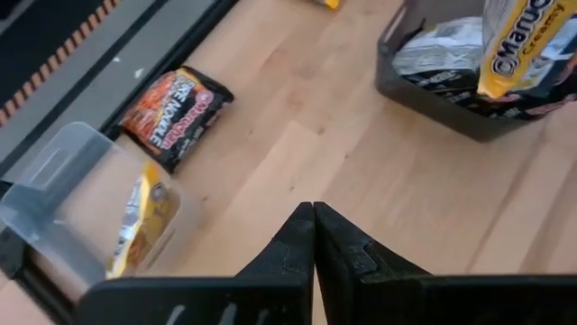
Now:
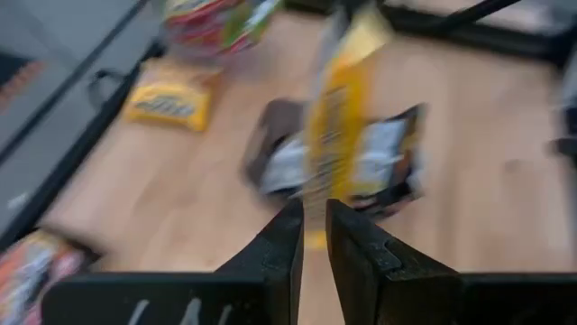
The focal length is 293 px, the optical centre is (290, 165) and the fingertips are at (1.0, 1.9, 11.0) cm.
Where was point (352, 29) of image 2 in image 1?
out of view
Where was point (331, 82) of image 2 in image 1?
out of view
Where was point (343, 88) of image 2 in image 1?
out of view
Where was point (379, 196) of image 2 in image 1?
[523, 95]
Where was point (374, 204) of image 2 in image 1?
[519, 102]
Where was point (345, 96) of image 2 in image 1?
out of view
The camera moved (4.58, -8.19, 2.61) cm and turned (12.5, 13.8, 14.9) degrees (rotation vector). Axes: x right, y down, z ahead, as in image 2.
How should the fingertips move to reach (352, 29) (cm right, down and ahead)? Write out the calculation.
In image 1: out of view, so can't triangulate
Depth by eye ≈ 12.7 cm
Right of the camera = (x - centre x) × depth / focal length = (352 - 290) × 12.7 / 293 = 2.7 cm
Down from the camera = (y - centre y) × depth / focal length = (29 - 165) × 12.7 / 293 = -5.9 cm
Offset = (right, down, depth) - fingertips = (2.7, -5.9, 12.7) - (1.0, 1.9, 11.0) = (1.7, -7.8, 1.7) cm
Between the fingers? no
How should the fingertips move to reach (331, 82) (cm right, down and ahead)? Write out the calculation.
In image 1: out of view, so can't triangulate
Depth by eye ≈ 12.3 cm
Right of the camera = (x - centre x) × depth / focal length = (331 - 290) × 12.3 / 293 = 1.7 cm
Down from the camera = (y - centre y) × depth / focal length = (82 - 165) × 12.3 / 293 = -3.5 cm
Offset = (right, down, depth) - fingertips = (1.7, -3.5, 12.3) - (1.0, 1.9, 11.0) = (0.7, -5.4, 1.3) cm
Between the fingers? no
